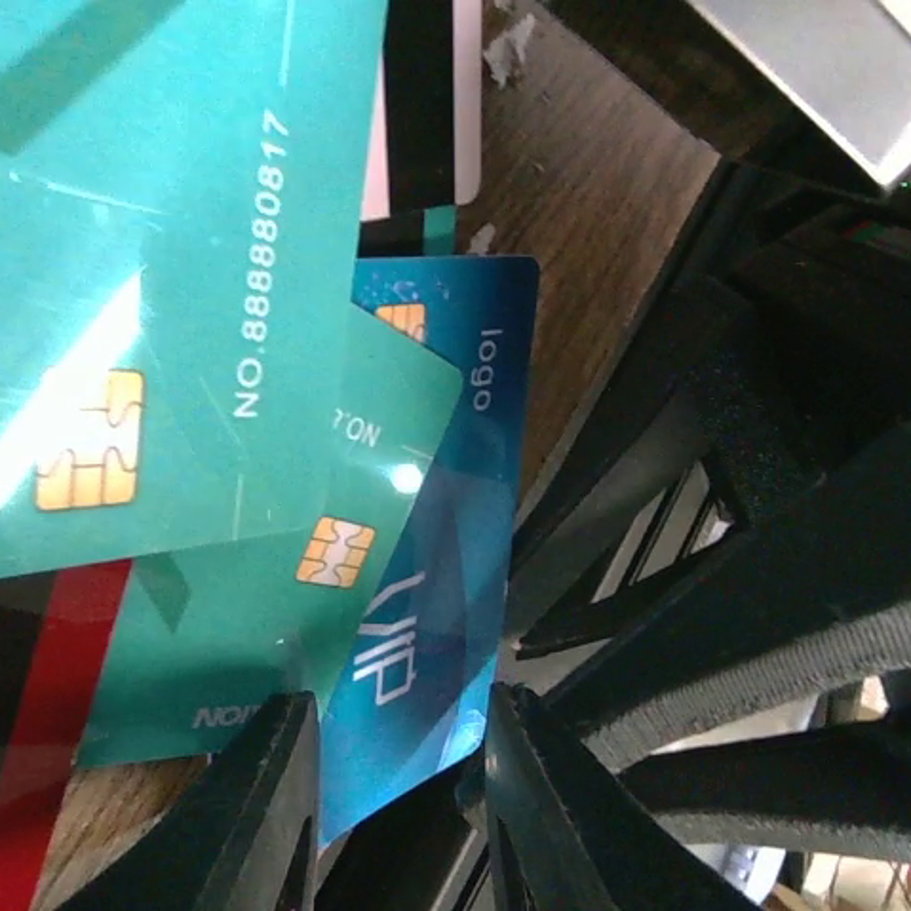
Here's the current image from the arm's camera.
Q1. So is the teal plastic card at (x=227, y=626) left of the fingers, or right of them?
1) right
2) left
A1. 2

